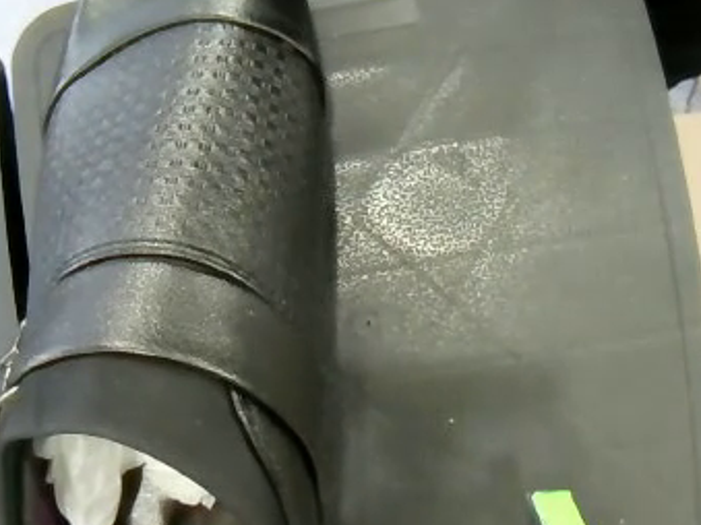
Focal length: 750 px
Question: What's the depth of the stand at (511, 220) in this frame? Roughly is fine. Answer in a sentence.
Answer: By my estimate, the stand at (511, 220) is 23 centimeters from the camera.

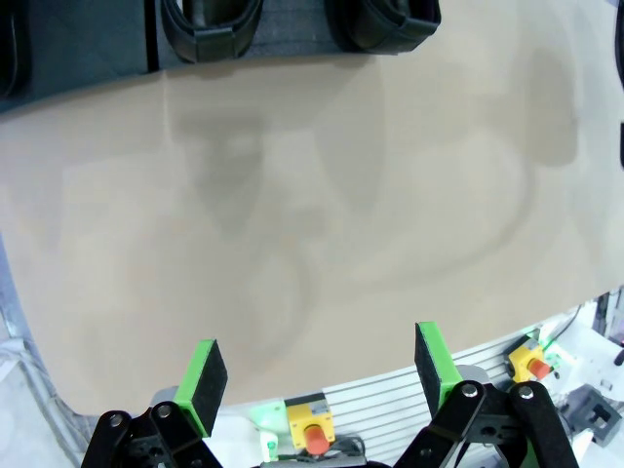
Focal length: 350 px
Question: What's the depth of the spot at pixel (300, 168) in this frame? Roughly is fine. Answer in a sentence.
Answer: By my estimate, the spot at pixel (300, 168) is 36 centimeters from the camera.

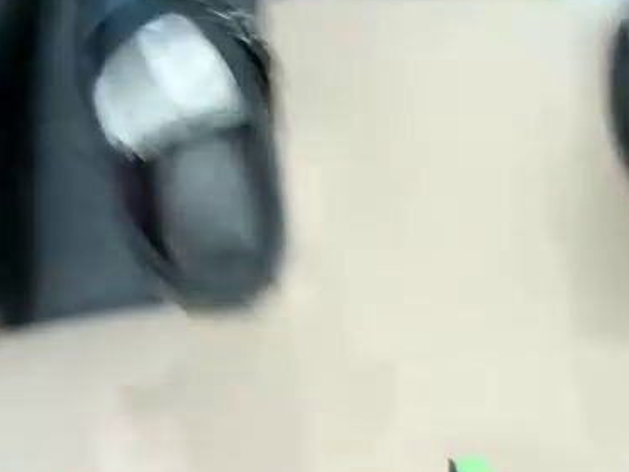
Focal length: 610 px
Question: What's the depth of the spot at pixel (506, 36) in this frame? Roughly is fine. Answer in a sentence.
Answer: By my estimate, the spot at pixel (506, 36) is 44 centimeters from the camera.

